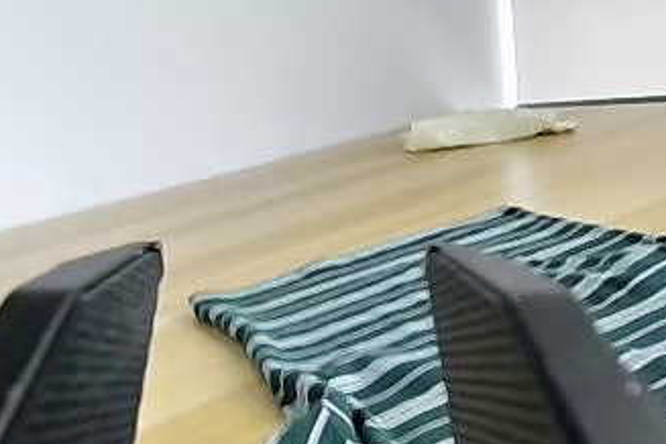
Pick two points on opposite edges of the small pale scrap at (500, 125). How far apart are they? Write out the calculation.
Real size ≈ 21.0 cm
Opposite edges: (403, 136), (568, 118)
Size in the image = √((568 − 403)² + (136 − 118)²) = 166 px
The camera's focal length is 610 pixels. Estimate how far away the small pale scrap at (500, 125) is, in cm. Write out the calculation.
Depth = focal length × real size ÷ size in the image = 610 × 21.0 ÷ 166 = 77.2 cm
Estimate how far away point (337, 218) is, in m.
0.556
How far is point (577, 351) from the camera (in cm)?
6.5
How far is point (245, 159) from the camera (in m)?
0.813
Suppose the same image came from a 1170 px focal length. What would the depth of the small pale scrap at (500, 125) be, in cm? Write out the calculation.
Depth = focal length × real size ÷ size in the image = 1170 × 21.0 ÷ 166 = 148.0 cm
